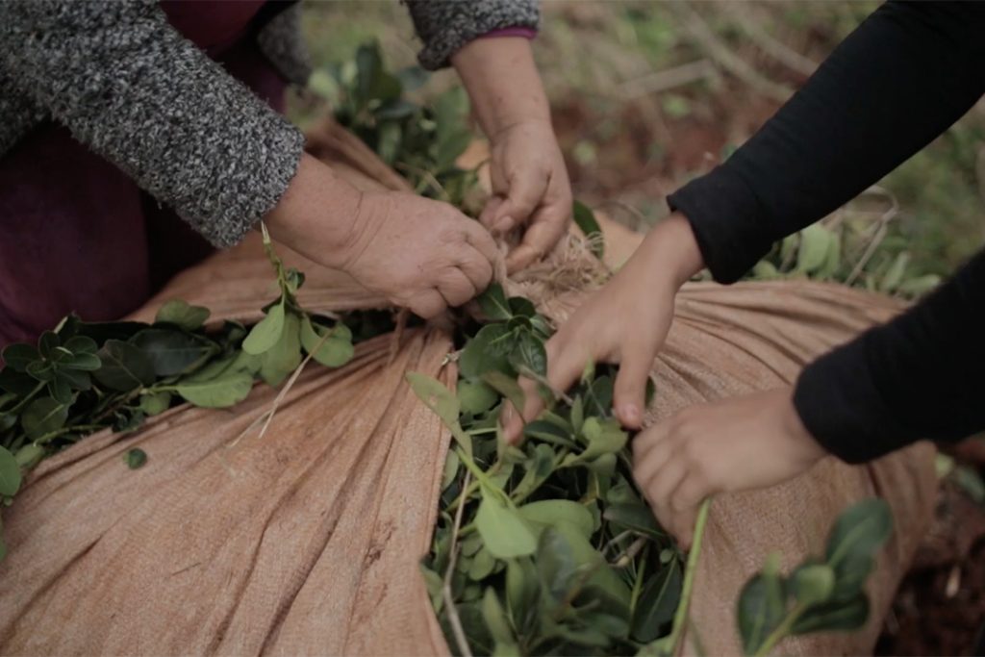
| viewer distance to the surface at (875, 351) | 3.6 feet |
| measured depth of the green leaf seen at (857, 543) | 3.3 feet |
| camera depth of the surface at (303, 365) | 4.5 feet |
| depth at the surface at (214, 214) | 4.3 feet |
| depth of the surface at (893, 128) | 4.2 feet |
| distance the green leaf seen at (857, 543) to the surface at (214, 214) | 2.0 feet |
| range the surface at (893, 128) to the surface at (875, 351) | 0.9 feet |
